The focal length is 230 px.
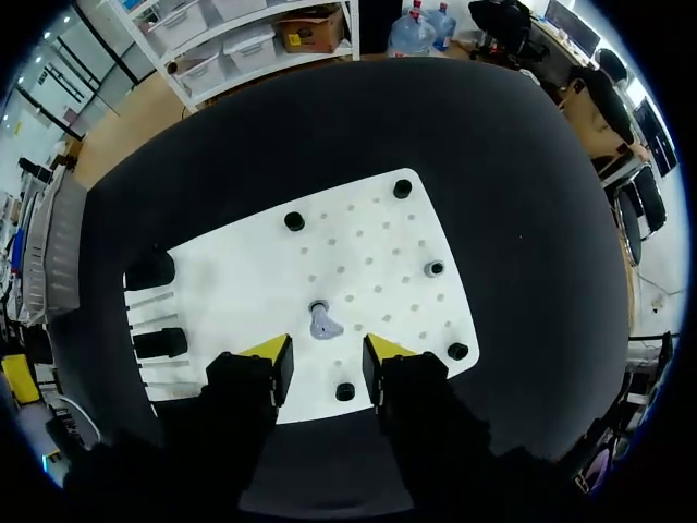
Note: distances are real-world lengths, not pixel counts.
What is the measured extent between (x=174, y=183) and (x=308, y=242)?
0.165 metres

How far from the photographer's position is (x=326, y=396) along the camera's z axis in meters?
0.135

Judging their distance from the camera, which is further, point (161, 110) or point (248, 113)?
point (161, 110)

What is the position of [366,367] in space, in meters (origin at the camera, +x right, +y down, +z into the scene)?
(0.014, 0.051, 0.094)

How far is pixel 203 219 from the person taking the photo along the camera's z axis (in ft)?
0.580

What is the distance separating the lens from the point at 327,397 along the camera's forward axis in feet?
0.442

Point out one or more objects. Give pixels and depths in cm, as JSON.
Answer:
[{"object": "grey earbud", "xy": [323, 320], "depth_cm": 11.8}]

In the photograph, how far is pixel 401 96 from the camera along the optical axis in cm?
18.9

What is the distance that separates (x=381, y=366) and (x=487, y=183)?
0.581ft

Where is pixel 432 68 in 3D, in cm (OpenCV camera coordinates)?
(12.3, -23.4, 19.9)

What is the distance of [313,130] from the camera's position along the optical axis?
18.6cm

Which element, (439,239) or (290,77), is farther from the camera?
(290,77)

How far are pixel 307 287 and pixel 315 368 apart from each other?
0.184 feet

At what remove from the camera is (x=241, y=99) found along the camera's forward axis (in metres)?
0.206

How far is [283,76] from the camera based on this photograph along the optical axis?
0.209 metres

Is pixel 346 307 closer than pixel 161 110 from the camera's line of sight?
Yes

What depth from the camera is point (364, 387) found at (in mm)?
135

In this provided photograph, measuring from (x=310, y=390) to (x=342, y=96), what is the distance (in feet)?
0.851
